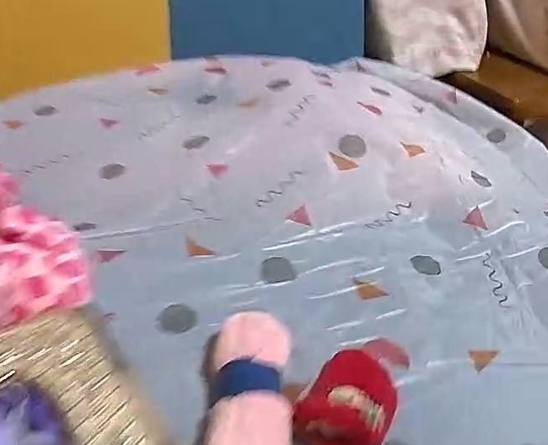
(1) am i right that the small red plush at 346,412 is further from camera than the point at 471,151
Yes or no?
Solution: No
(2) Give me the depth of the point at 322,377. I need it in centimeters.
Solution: 34.1 centimeters
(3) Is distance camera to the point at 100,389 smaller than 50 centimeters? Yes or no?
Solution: Yes
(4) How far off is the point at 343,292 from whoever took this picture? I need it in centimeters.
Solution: 43.0 centimeters
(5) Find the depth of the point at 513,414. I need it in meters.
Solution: 0.333 meters
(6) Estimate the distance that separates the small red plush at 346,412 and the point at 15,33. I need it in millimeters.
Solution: 809 millimeters
